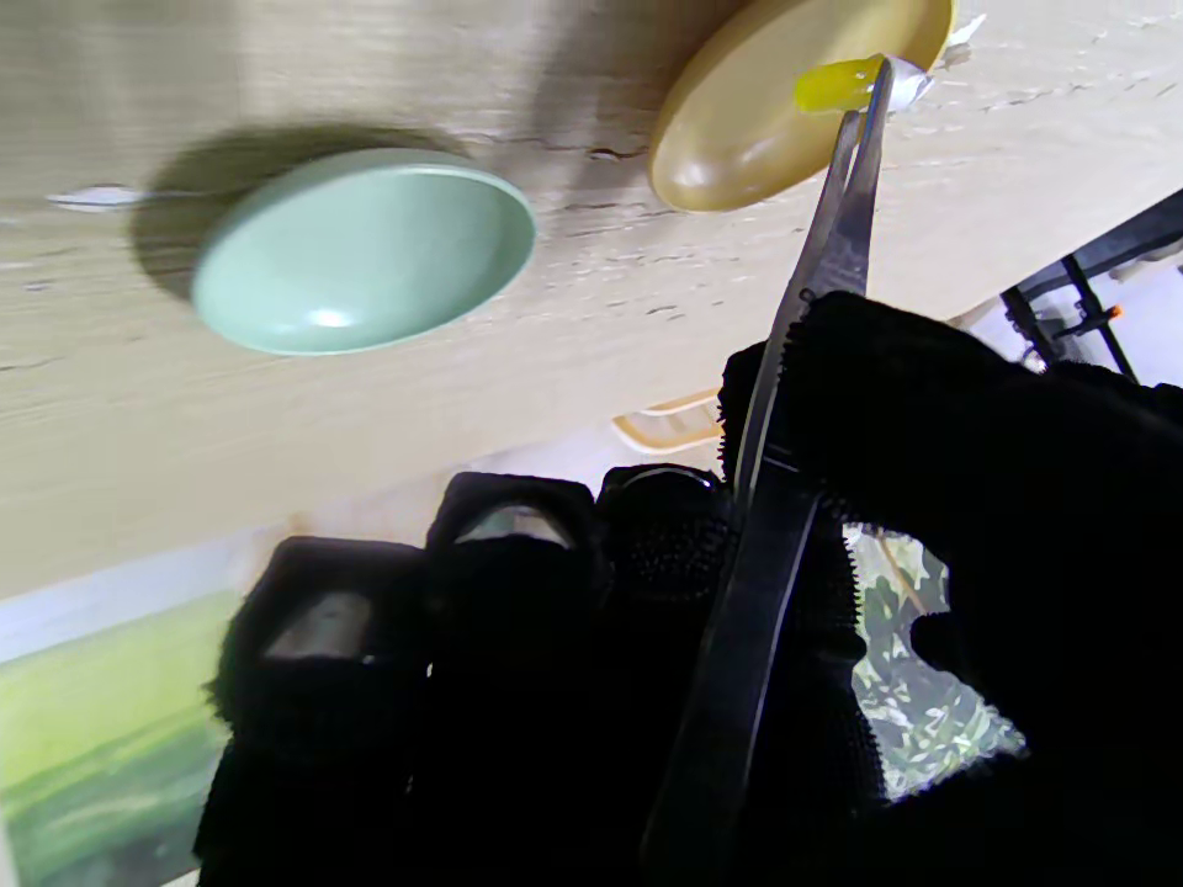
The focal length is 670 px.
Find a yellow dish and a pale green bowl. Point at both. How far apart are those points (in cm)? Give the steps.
Yellow dish: at (737, 143), depth ≈ 23.2 cm
Pale green bowl: at (381, 238), depth ≈ 21.1 cm
Offset in the image plane ≈ 12.1 cm
Depth offset = 23.2 − 21.1 = 2.1 cm
Total distance = √(offset in the image plane² + depth offset²) = √(12.1² + 2.1²) = 12.3 cm
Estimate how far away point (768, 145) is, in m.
0.24
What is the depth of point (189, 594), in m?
0.49
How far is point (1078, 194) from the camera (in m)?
0.52
